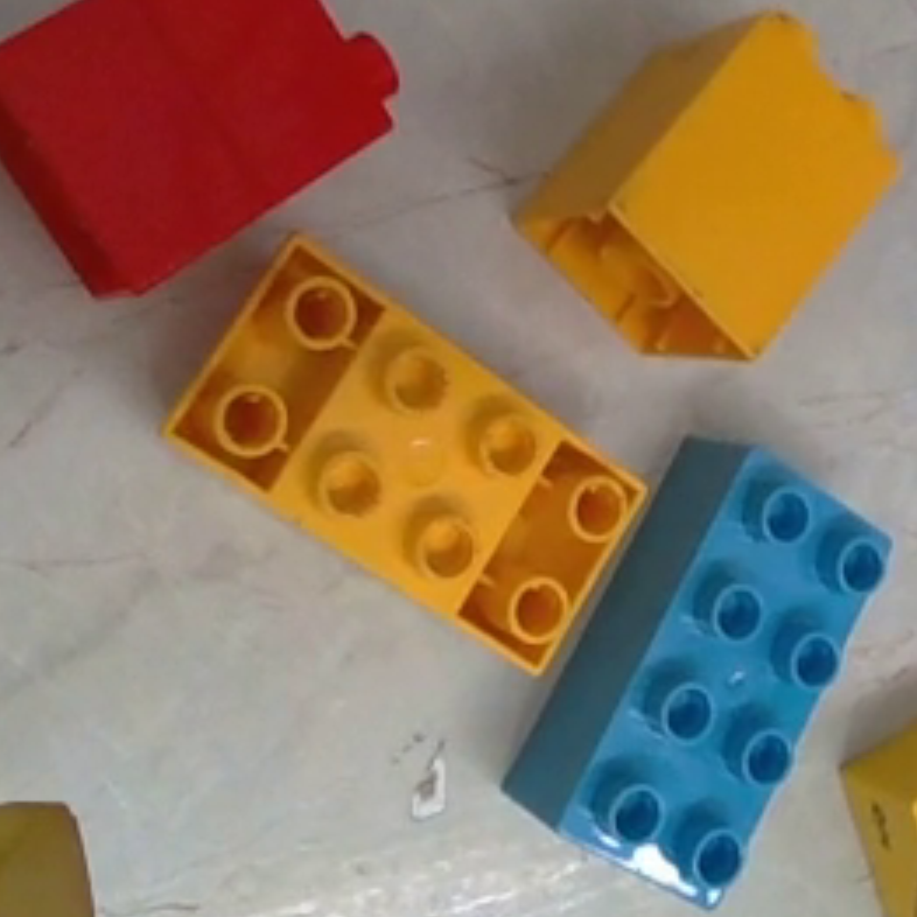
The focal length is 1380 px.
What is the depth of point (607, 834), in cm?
19.3
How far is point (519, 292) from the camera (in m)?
0.210
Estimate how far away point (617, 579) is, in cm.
21.6
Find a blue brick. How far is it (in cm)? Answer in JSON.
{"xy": [705, 673], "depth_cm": 20.3}
